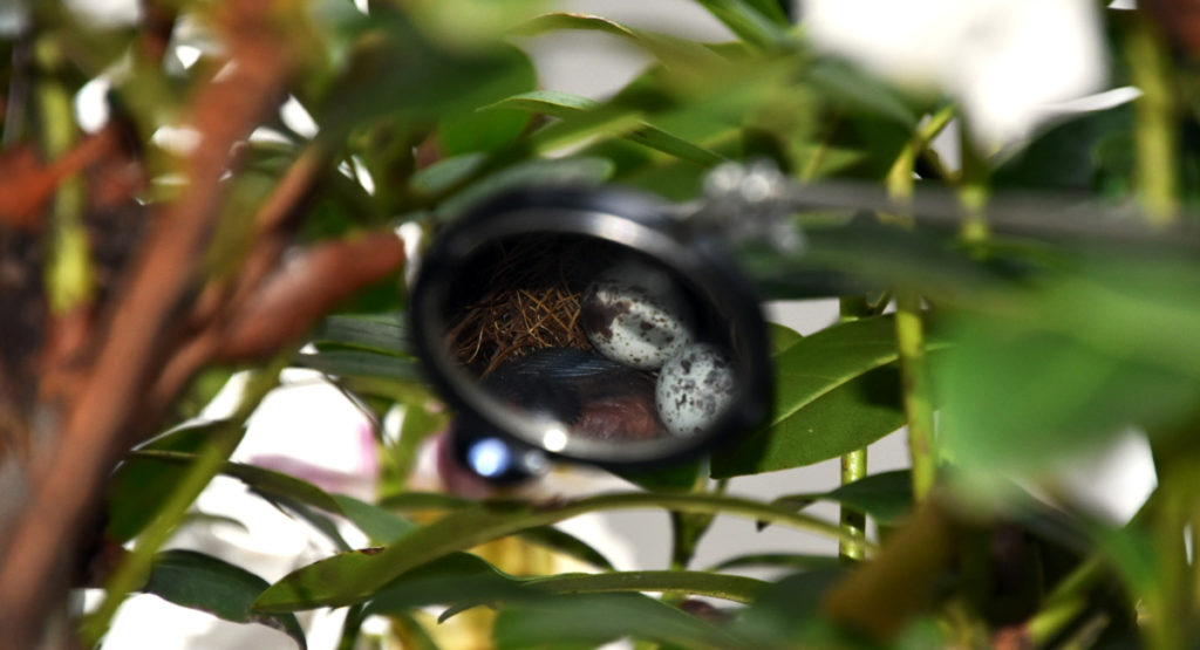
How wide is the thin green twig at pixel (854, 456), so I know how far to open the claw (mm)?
3mm
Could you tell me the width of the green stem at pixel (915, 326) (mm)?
3mm
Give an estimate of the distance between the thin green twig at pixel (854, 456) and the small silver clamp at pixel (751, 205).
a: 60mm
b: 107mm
b
